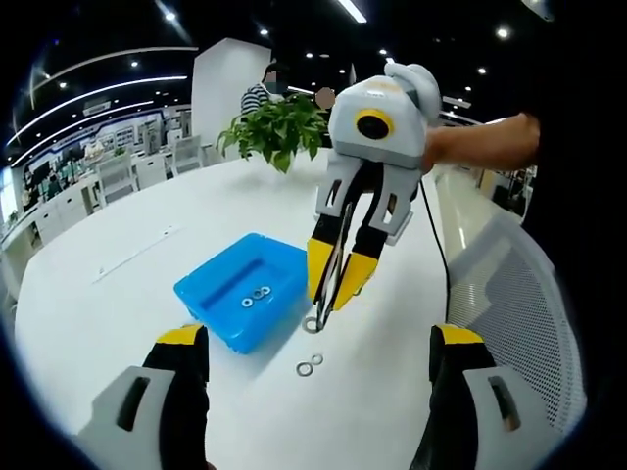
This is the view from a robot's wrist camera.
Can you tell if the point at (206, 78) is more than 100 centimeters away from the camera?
Yes.
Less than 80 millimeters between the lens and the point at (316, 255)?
No.
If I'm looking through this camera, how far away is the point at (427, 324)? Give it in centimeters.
The depth is 24.5 centimeters.
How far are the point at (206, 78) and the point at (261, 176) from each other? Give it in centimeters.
326.1 centimeters
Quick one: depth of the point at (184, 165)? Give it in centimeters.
Maybe 218.1 centimeters.
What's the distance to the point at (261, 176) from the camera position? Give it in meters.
Looks like 0.831 meters.
